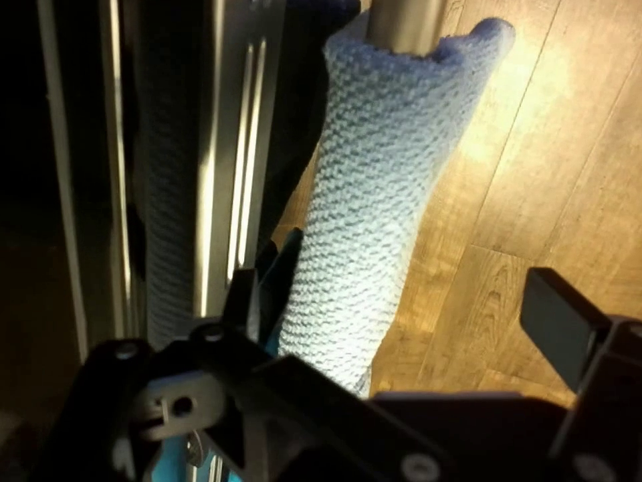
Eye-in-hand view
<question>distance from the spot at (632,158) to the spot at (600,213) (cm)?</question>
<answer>12.2 cm</answer>
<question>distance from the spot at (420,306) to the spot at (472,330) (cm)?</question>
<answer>14.0 cm</answer>
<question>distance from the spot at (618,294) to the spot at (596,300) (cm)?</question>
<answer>4.5 cm</answer>
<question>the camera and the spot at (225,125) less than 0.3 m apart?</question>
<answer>Yes</answer>
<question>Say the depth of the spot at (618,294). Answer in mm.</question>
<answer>1101 mm</answer>
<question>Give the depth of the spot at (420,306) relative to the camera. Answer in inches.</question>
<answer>49.4 in</answer>
